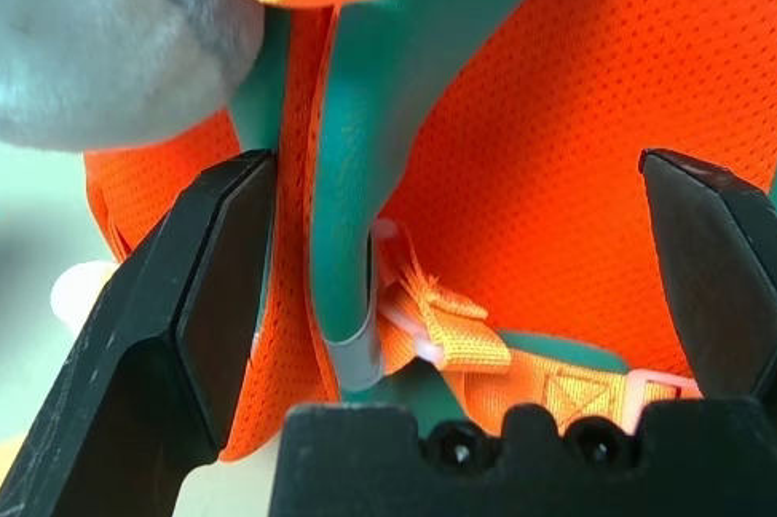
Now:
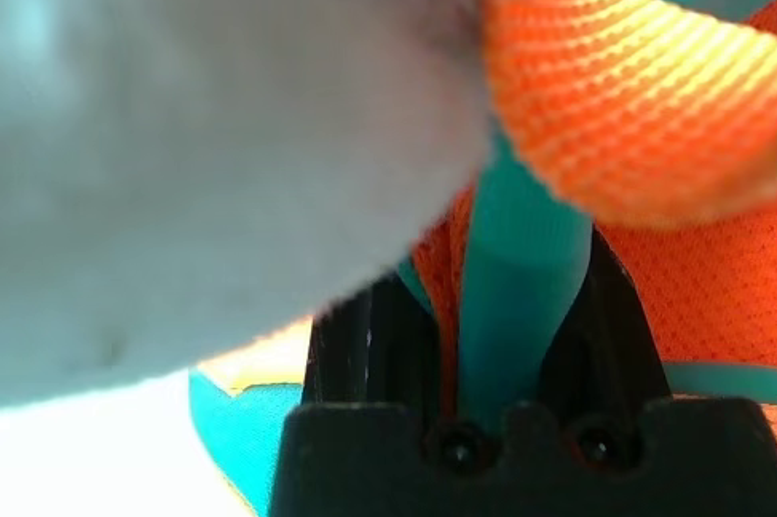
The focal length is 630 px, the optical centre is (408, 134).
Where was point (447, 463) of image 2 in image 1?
on the gripper
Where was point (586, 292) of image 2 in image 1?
on the gripper
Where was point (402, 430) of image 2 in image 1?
on the gripper
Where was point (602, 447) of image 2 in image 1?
on the gripper
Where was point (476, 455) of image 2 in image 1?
on the gripper
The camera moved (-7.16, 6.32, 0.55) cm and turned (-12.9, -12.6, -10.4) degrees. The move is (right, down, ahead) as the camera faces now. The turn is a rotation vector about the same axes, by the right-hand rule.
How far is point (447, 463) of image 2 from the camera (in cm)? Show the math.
Same point in image 1: it moves with the camera, so can't triangulate
Depth ≈ 6.4 cm
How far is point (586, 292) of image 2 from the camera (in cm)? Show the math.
Same point in image 1: it moves with the camera, so can't triangulate
Depth ≈ 8.2 cm
